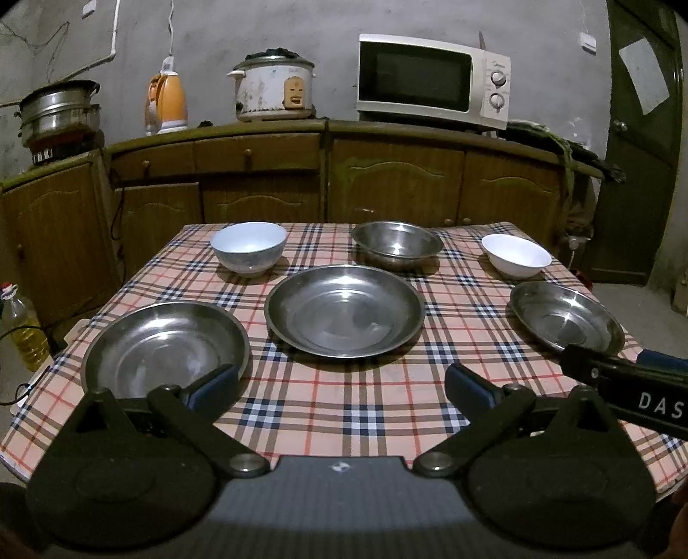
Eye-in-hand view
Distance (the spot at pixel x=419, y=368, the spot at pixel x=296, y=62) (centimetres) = 96.9
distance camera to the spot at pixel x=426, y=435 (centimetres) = 27.5
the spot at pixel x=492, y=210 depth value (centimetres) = 84.3
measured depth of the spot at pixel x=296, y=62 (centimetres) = 81.6
